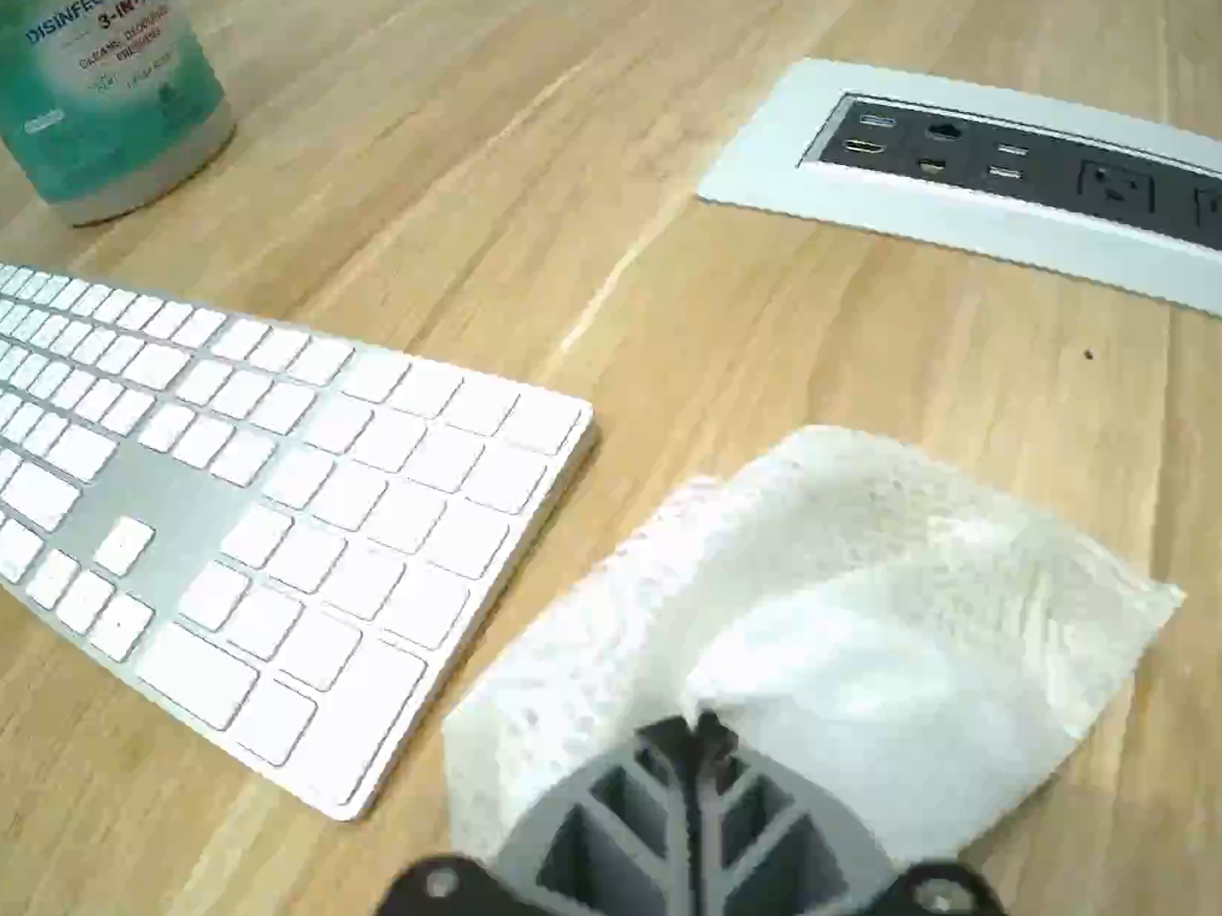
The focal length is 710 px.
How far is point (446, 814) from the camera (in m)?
0.142
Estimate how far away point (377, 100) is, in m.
0.326
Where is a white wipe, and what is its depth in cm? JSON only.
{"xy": [898, 628], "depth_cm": 13.3}
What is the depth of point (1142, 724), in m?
0.138
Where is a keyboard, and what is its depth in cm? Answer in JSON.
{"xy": [268, 522], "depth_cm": 17.9}
